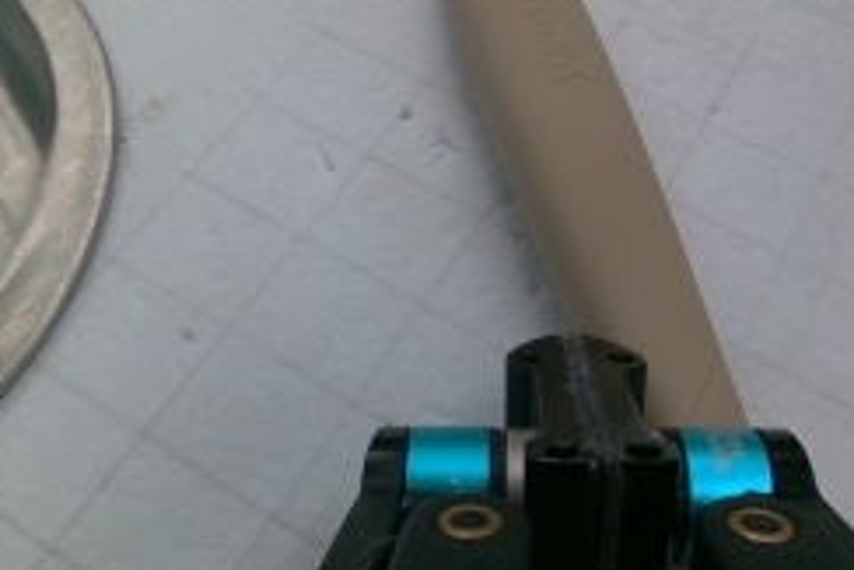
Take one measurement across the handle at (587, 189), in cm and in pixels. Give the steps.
Actual size ≈ 1.9 cm
Opposite edges: (525, 216), (650, 163)
Size in the image = √((650 − 525)² + (216 − 163)²) = 136 px
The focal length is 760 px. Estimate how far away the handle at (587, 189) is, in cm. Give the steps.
Depth = focal length × actual size ÷ size in the image = 760 × 1.9 ÷ 136 = 10.6 cm
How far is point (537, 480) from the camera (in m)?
0.074
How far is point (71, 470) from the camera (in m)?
0.109
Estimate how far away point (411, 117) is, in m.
0.137
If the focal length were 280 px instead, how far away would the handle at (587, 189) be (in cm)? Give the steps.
Depth = focal length × actual size ÷ size in the image = 280 × 1.9 ÷ 136 = 3.9 cm
